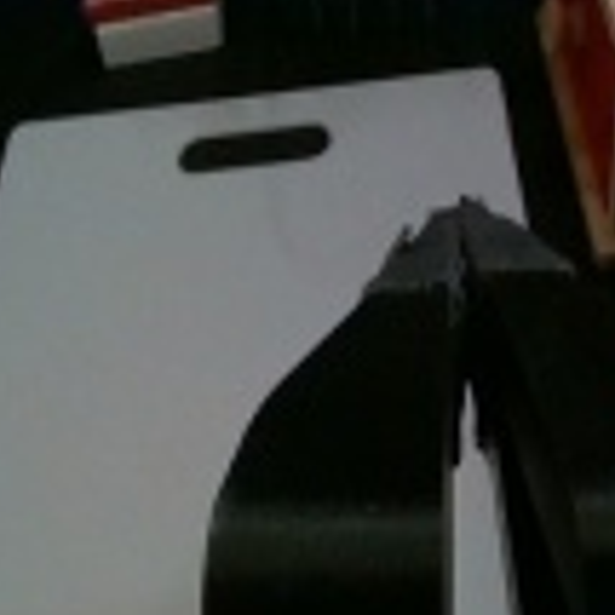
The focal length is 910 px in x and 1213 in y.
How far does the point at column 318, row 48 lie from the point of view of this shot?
~0.544 m
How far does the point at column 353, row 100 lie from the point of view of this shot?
~0.512 m
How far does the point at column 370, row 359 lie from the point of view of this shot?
~0.097 m
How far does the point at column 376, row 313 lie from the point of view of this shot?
~0.106 m
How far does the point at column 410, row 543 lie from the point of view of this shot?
~0.075 m
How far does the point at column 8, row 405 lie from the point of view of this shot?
~0.441 m
